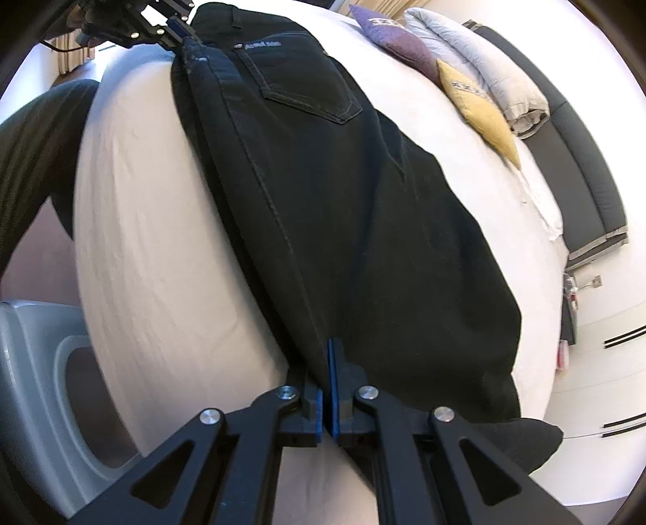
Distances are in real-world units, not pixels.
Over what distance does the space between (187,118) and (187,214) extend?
0.069 m

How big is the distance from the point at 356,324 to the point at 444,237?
13.4 centimetres

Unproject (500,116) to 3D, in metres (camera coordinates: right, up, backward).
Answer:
(0.667, 0.612, -0.607)

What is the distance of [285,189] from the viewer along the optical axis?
13.7 centimetres

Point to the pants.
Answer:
(363, 202)

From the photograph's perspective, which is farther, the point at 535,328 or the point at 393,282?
the point at 535,328

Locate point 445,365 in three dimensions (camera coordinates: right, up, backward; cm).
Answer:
(8.9, -6.3, -15.8)

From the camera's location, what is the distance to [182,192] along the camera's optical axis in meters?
0.116

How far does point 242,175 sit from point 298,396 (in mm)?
100

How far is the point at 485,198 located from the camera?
0.393 metres

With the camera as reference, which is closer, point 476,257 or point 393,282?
point 393,282

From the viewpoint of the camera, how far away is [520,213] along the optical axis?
56.1 centimetres

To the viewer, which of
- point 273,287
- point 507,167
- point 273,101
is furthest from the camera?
point 507,167

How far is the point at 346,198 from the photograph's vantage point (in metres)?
0.162

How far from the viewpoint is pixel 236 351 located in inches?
4.39

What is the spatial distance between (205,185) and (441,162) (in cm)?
35.7

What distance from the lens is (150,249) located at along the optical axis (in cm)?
10.2

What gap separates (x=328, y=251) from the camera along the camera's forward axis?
141 millimetres
